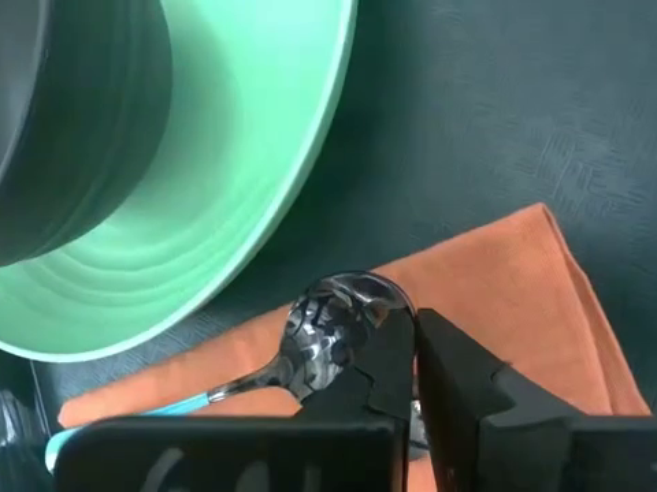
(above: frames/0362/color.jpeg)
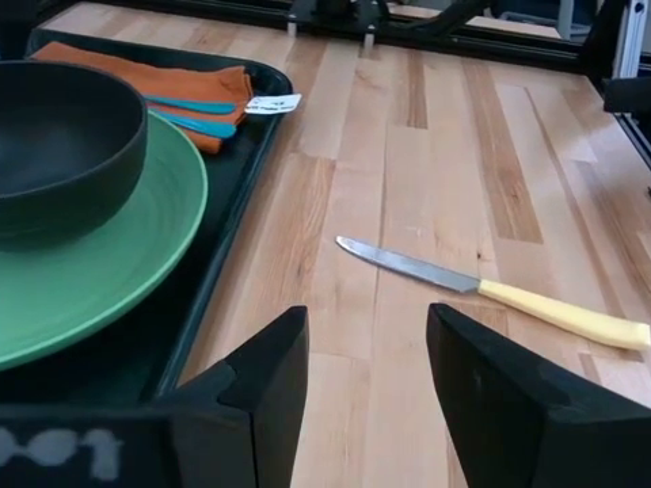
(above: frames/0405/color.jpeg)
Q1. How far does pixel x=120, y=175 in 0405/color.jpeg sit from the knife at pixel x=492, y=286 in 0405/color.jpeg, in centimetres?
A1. Around 24.9 cm, point to point.

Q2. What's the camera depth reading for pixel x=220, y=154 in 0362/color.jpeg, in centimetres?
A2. Looks like 18.3 cm.

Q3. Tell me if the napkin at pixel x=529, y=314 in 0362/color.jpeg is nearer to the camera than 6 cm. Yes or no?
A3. No

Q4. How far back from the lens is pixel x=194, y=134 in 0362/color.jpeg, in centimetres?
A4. 18.9 cm or so.

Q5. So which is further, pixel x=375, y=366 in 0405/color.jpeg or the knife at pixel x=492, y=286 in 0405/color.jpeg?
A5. The knife at pixel x=492, y=286 in 0405/color.jpeg is the more distant one.

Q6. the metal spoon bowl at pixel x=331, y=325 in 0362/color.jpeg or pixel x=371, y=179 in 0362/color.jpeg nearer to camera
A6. The metal spoon bowl at pixel x=331, y=325 in 0362/color.jpeg.

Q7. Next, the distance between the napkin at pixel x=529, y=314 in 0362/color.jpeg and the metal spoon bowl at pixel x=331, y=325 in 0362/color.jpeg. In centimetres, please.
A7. roughly 5.8 cm

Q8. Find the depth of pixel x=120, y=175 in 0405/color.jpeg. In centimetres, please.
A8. About 25.0 cm.

